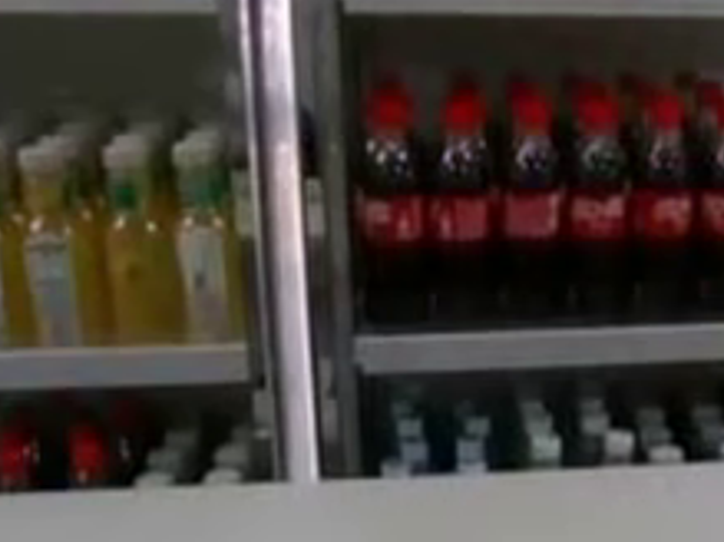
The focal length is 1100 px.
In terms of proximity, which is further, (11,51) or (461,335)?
(11,51)

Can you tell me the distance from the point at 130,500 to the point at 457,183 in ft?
1.976

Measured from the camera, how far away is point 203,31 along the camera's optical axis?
58.01 inches

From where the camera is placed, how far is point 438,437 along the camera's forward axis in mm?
1309

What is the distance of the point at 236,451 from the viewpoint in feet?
4.134

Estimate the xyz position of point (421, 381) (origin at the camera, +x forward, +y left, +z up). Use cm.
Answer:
(140.0, -7.8, -14.1)

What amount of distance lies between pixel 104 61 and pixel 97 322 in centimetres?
42.1

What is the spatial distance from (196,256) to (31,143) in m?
0.231

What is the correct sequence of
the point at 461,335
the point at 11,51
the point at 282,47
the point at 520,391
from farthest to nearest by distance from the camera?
the point at 11,51 → the point at 520,391 → the point at 461,335 → the point at 282,47

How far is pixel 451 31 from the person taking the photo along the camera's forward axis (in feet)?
4.643

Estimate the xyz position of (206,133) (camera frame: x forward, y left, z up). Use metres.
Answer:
(1.195, 0.149, 0.136)

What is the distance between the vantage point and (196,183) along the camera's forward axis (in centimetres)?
115.7

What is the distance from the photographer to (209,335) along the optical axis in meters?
1.170

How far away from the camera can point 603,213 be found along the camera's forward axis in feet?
3.711

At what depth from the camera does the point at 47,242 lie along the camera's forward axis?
116.7 cm

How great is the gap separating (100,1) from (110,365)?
34.6cm

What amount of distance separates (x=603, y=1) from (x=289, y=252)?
399mm

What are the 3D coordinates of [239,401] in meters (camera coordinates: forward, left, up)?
(1.398, 0.143, -0.163)

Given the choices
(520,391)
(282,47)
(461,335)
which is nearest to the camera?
(282,47)

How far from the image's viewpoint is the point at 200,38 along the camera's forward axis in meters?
1.475

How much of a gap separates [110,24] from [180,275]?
0.437m
